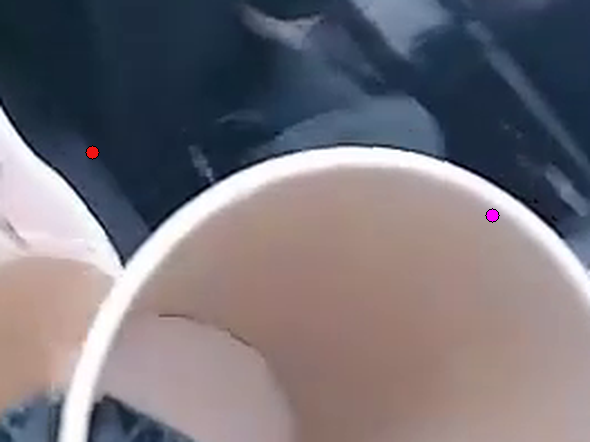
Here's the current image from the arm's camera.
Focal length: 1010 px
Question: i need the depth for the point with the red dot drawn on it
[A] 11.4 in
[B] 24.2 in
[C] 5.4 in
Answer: [B]

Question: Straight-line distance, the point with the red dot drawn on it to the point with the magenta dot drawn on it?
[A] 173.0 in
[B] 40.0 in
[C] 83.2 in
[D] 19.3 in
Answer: [D]

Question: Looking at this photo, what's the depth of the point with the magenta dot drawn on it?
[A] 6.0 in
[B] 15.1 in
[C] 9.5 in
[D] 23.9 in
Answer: [A]

